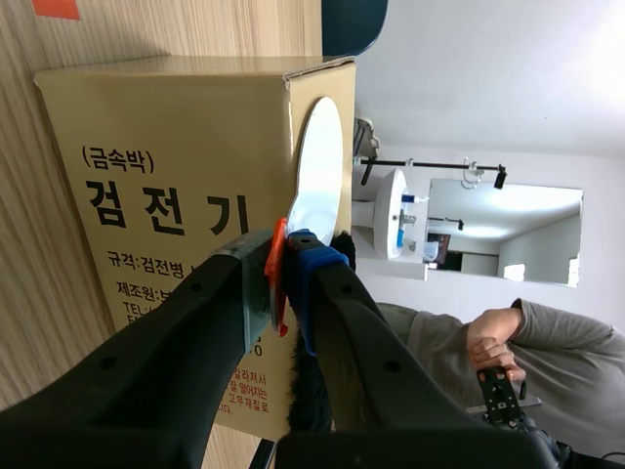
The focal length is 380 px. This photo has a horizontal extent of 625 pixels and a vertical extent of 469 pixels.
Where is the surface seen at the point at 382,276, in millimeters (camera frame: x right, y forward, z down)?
(392, 2339, 267)

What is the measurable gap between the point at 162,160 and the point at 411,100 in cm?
196.4

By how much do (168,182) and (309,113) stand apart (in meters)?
0.058

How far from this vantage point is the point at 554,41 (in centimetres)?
136.8

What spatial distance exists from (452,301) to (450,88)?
4.178ft

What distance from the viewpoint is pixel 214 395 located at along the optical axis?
83 millimetres

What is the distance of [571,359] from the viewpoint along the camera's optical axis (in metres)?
0.820

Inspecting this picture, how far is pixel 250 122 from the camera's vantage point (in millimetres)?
121

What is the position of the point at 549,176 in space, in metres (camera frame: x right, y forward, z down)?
(1.394, 2.280, -0.338)

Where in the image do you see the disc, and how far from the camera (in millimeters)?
(321, 176), 149 millimeters

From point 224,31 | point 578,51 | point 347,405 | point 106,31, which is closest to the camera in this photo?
point 347,405

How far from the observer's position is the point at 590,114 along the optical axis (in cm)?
180.3

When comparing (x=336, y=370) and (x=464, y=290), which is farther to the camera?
(x=464, y=290)

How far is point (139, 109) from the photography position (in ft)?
0.431

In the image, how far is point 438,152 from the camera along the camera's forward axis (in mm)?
2462

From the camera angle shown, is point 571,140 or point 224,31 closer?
point 224,31

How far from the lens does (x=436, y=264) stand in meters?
2.524

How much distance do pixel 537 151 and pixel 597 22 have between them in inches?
44.08

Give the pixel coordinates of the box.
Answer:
[167,147]
